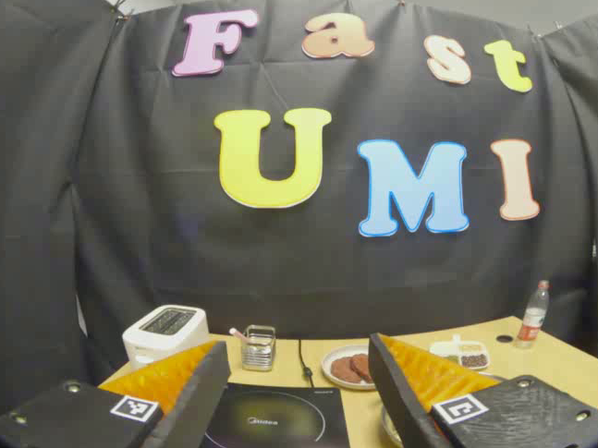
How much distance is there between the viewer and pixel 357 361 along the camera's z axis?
0.683m

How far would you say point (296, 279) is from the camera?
0.879 m

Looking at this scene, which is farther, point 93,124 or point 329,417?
point 93,124

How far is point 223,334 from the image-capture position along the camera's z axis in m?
0.877

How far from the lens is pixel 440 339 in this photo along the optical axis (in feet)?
2.641

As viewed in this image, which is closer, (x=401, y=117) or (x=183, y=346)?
(x=183, y=346)

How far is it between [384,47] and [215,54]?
1.986 feet

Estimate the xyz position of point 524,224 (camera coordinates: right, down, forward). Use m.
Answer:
(0.875, 0.031, 0.905)

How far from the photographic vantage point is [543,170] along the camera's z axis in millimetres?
895

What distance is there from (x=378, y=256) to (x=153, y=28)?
4.144ft

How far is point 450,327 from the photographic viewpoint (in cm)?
92.2

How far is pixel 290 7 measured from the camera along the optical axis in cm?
82.5

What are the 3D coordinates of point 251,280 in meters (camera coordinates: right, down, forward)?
(-0.142, 0.196, 0.874)

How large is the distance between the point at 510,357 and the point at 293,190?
87.5 cm

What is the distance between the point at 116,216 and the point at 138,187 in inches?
5.32

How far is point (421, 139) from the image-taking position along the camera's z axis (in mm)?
871

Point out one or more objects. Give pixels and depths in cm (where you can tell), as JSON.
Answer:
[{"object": "black induction cooktop", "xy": [274, 431]}, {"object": "white toaster", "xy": [164, 331], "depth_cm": 55.1}, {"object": "wire basket", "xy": [258, 348]}]

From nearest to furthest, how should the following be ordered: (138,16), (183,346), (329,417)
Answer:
(329,417) < (183,346) < (138,16)
